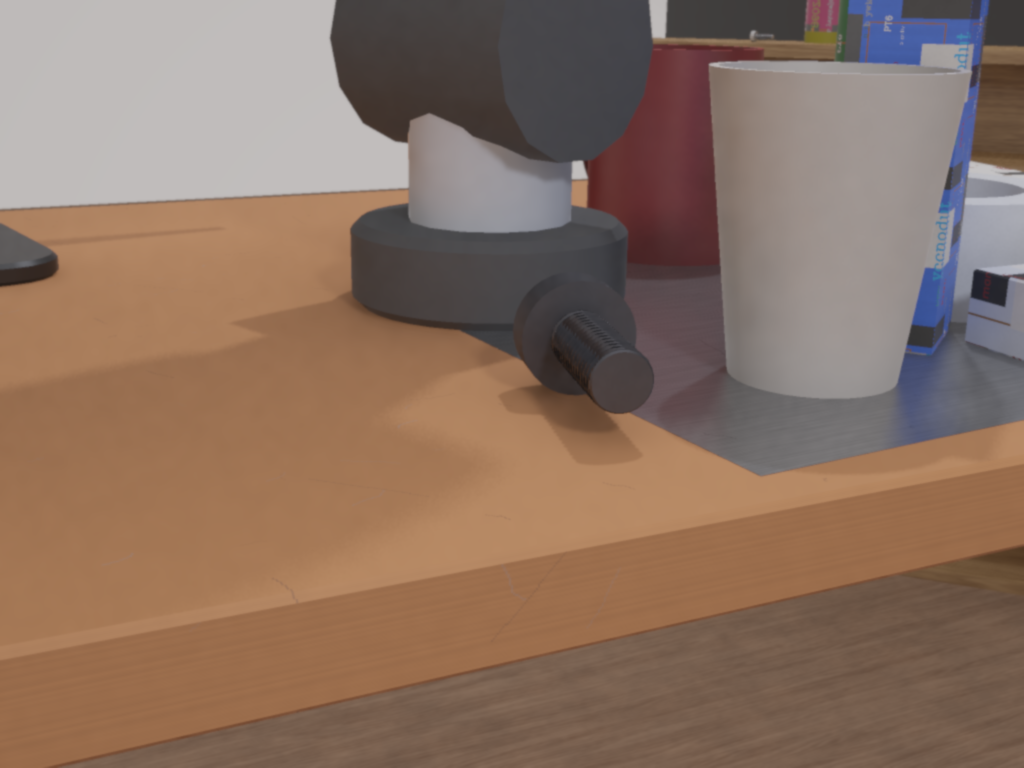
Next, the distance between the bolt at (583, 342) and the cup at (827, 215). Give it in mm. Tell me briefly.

roughly 87 millimeters

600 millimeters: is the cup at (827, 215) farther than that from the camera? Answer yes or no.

no

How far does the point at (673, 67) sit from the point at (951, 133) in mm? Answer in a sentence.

The distance is about 218 millimeters.

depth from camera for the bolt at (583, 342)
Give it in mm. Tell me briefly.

Roughly 376 millimeters.

